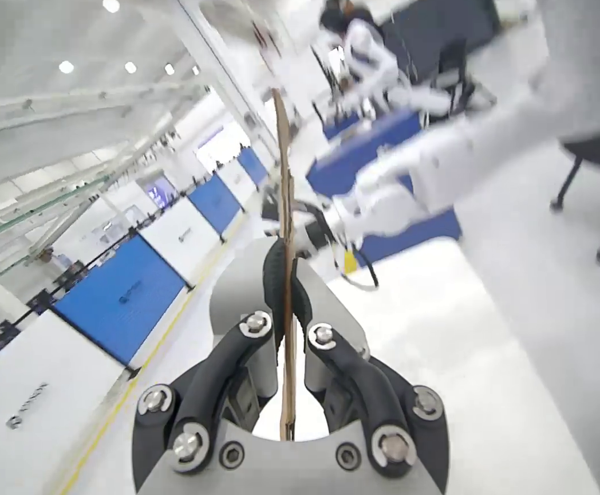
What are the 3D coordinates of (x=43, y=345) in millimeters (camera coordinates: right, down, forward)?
(-2166, 818, 2073)

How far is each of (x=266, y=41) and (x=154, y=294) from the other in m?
7.013

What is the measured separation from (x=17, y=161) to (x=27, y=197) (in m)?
0.700

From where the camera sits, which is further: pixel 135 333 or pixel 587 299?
pixel 135 333

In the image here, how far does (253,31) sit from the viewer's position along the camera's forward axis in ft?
22.671

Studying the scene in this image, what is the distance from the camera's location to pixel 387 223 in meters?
0.433

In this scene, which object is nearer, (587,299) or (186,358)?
(587,299)

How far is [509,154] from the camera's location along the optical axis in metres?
0.381

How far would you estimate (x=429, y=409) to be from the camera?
0.069 m

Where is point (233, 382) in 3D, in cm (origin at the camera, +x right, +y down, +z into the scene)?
(-1.9, 3.8, 7.4)

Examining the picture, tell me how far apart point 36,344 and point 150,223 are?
6.944 feet

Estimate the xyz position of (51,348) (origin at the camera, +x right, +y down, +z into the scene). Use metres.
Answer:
(-2.126, 0.851, 2.115)

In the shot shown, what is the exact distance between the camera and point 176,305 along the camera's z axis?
350.7 cm

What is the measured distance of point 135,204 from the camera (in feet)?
19.559

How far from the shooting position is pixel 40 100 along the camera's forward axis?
398.1 cm

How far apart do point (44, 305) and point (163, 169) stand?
508.1 cm

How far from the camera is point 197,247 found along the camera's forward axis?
14.471ft

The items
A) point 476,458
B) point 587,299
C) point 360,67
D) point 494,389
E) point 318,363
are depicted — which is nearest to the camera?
point 318,363

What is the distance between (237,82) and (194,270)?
15.852ft

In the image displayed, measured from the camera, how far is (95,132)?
5.835m

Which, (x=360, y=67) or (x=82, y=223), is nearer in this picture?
(x=360, y=67)

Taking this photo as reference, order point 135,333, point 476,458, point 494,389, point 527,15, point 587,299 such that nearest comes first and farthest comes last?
point 476,458 < point 494,389 < point 587,299 < point 135,333 < point 527,15

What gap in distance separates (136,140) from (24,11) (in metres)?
3.170
